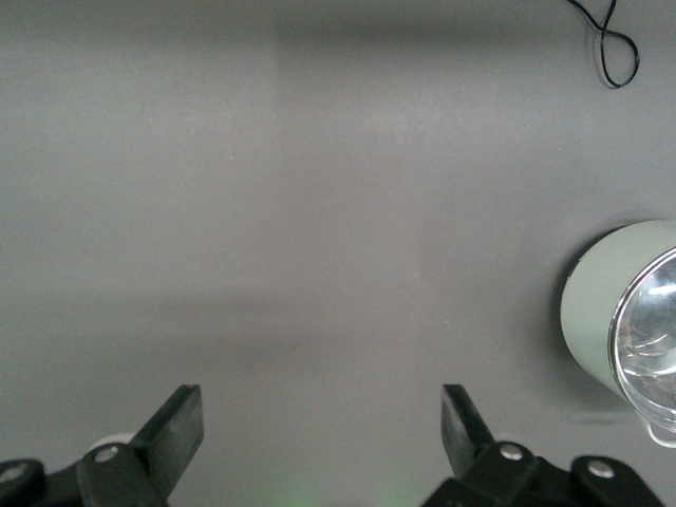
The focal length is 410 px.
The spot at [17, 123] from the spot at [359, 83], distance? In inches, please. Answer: 18.7 inches
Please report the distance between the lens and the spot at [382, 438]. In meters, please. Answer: 0.644 meters
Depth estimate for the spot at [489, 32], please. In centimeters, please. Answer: 53.4 centimeters
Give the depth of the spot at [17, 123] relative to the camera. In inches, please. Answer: 22.1 inches
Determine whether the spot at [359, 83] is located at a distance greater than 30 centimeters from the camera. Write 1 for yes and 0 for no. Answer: 1
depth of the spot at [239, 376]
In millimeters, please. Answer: 627 millimeters
